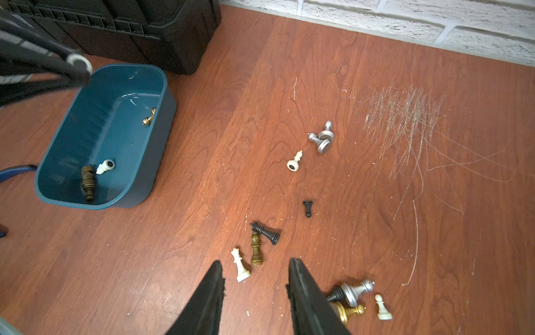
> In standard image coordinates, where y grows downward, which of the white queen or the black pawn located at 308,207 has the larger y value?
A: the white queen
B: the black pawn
A: the white queen
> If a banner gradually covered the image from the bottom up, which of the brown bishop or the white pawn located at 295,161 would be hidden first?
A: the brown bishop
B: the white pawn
A: the brown bishop
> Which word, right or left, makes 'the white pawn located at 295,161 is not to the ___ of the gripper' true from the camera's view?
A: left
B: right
A: left
